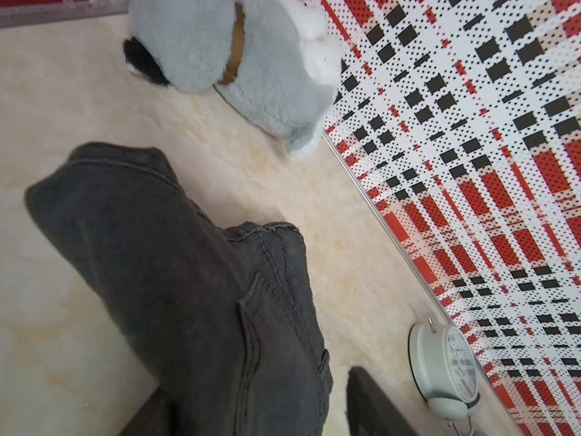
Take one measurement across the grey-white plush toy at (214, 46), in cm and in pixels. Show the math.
Physical size: about 22.6 cm
Endpoints: (129, 14), (336, 92)
Size in pixels = sqrt((336 - 129)^2 + (92 - 14)^2) = 221 px
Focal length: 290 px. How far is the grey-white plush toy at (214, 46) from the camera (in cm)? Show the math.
Depth = focal length * physical size / size in pixels = 290 * 22.6 / 221 = 29.7 cm
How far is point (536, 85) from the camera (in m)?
0.378
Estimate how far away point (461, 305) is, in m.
0.627
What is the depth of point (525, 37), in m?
0.358
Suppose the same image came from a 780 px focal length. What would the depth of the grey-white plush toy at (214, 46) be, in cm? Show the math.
Depth = focal length * physical size / size in pixels = 780 * 22.6 / 221 = 79.8 cm
